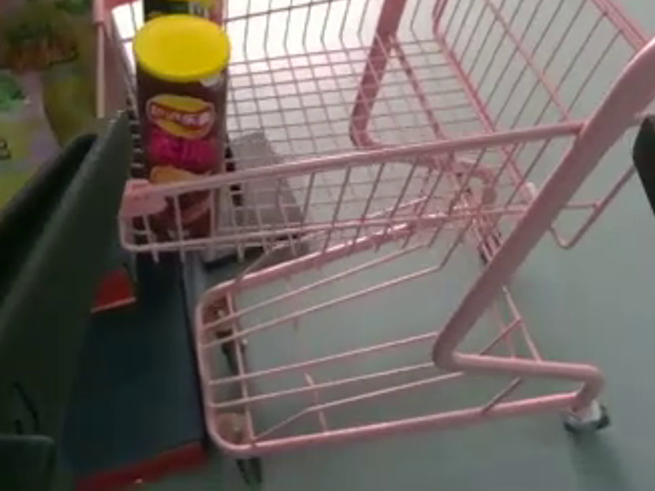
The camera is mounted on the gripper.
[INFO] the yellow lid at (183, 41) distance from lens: 46.9 cm
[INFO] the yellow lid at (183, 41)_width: 6.7 cm
